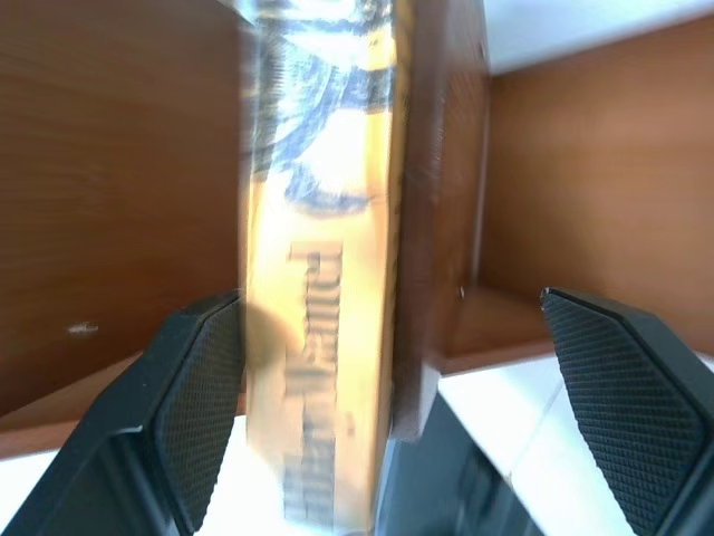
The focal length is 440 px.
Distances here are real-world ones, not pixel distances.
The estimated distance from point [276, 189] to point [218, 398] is 0.040 metres.
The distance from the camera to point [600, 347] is 0.081 metres.
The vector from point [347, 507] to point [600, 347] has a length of 0.058 metres.
